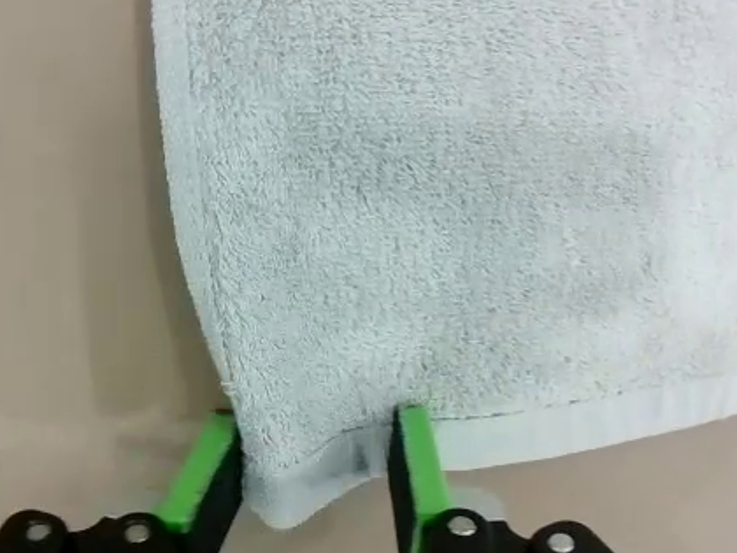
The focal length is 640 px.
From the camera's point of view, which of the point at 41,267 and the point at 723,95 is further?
the point at 723,95

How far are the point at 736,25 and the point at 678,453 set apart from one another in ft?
0.424

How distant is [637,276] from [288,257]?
3.56 inches

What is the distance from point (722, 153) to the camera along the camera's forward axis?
0.152 meters

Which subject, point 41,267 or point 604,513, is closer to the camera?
point 41,267

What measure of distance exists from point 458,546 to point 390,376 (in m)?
0.057

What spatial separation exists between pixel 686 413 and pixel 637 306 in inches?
1.81

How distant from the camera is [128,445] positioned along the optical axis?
14.2 cm

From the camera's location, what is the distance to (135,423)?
141 millimetres

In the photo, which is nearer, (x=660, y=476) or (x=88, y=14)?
(x=88, y=14)

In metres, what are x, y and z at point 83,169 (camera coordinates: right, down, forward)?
(-0.059, -0.022, 0.121)

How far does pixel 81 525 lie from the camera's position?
0.147 meters

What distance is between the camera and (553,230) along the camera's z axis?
0.148 m

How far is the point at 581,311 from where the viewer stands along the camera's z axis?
0.513 ft

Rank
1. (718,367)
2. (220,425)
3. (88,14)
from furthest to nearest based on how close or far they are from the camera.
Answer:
(718,367) > (220,425) > (88,14)

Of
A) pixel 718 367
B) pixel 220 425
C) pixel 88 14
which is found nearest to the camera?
pixel 88 14

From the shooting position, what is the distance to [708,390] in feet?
0.577

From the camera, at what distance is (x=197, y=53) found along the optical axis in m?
0.119

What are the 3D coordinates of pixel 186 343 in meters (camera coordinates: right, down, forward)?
(-0.040, 0.015, 0.138)

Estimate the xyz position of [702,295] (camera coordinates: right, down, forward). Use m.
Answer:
(0.095, 0.006, 0.164)

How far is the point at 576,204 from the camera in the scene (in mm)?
147

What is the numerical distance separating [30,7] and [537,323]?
137mm

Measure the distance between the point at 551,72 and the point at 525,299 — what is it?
54 mm
